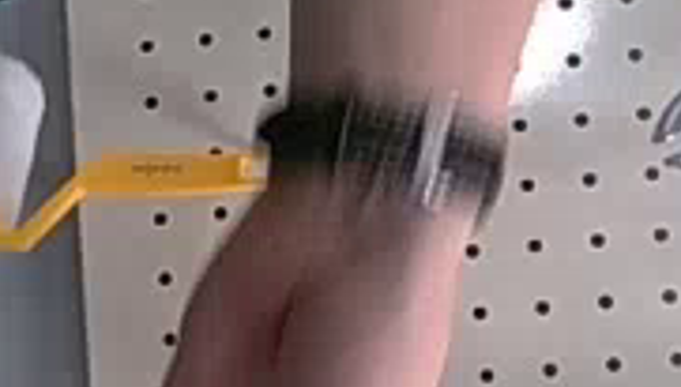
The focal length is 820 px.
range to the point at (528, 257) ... 0.401 m
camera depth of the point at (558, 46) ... 0.424 m
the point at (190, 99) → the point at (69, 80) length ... 0.074 m
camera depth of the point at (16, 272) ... 0.396 m
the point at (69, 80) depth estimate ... 0.421 m
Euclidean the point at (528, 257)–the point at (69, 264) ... 0.223 m
